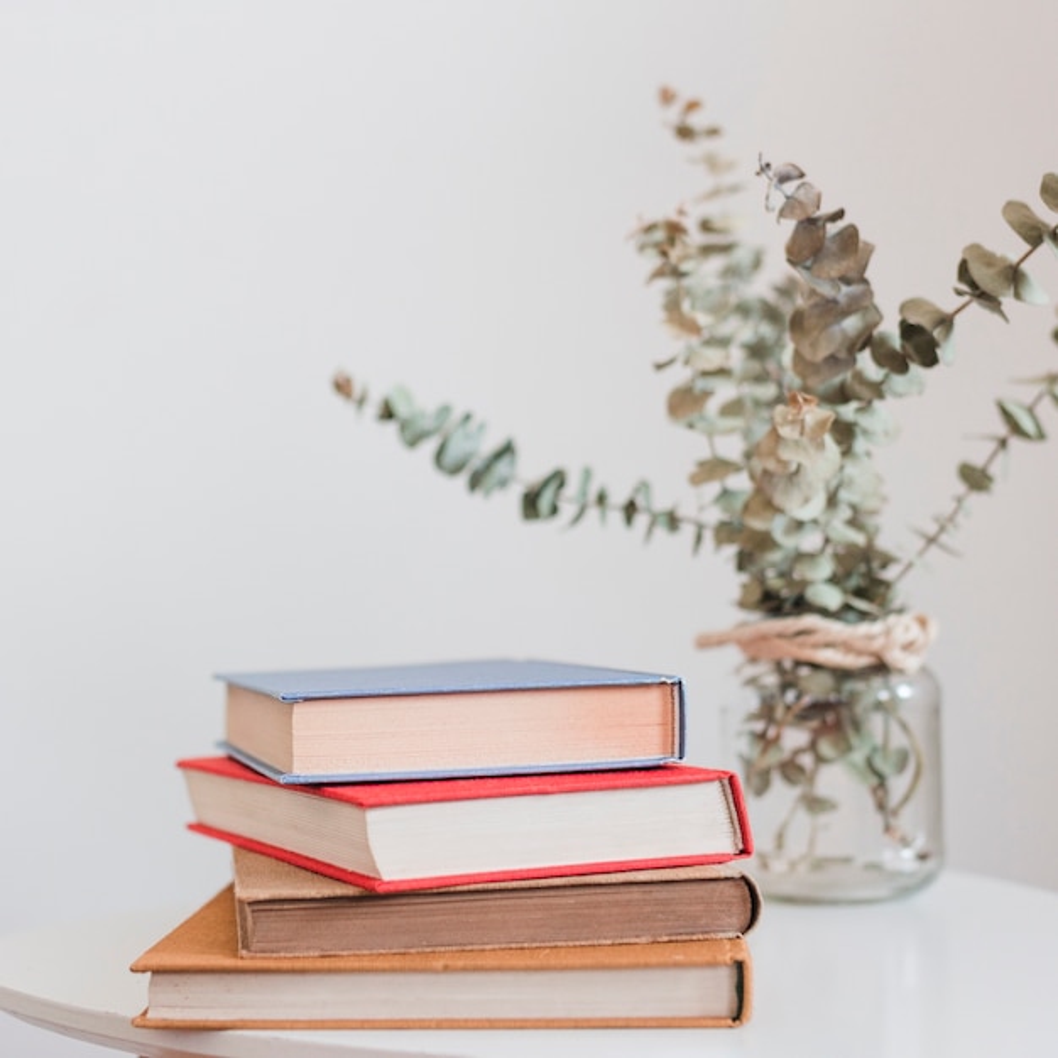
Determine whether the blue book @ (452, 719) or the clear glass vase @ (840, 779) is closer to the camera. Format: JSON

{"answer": "blue book"}

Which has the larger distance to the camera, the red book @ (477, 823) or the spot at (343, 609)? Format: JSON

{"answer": "spot at (343, 609)"}

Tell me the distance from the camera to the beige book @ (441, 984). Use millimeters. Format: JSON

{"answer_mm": 559}

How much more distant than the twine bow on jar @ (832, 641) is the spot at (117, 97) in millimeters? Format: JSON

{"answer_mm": 219}

